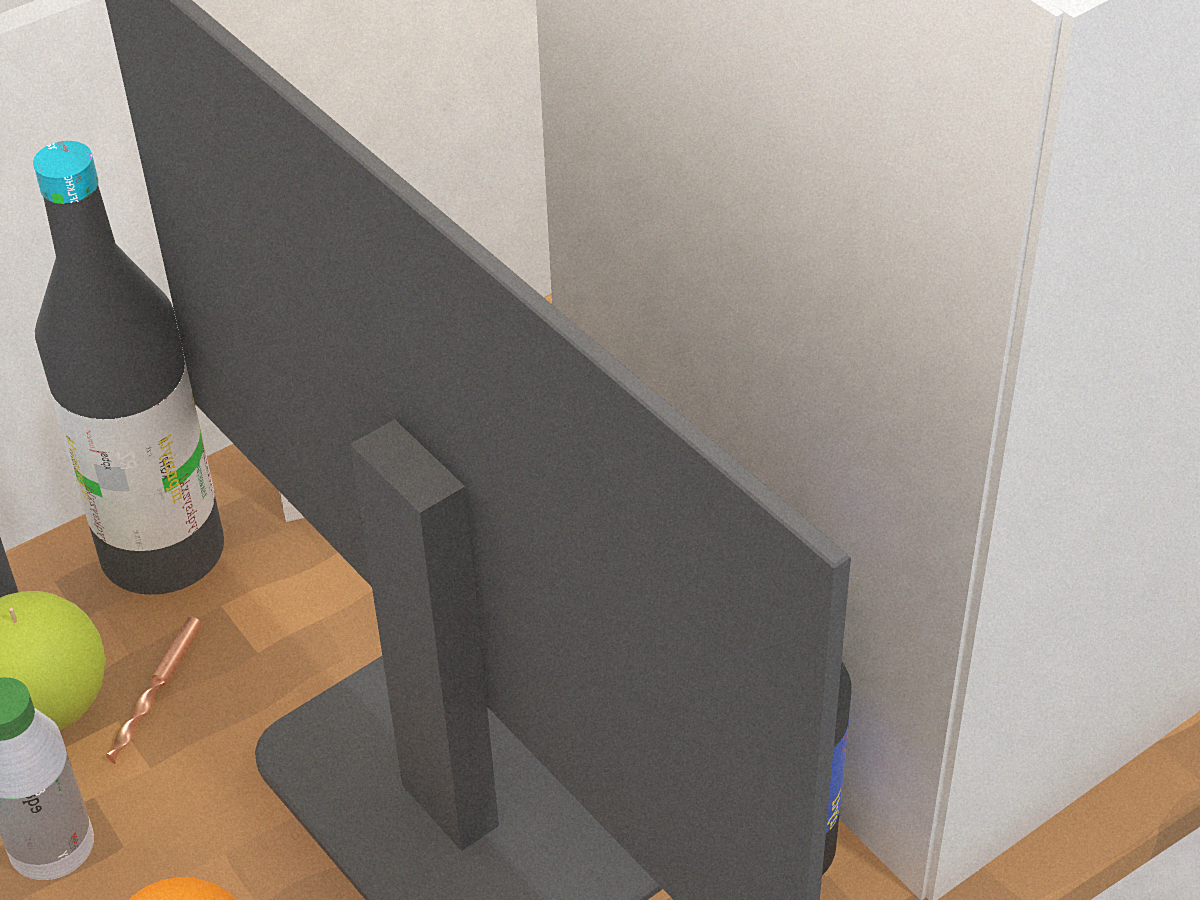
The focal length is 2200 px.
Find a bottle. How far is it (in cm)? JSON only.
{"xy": [122, 393], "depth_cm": 119.2}
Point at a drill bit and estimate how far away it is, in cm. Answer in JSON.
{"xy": [156, 683], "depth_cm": 125.7}
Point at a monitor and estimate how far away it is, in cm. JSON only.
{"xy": [485, 528], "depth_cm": 99.6}
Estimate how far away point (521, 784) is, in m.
1.201
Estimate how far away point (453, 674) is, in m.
1.069
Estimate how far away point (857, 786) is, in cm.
115.5
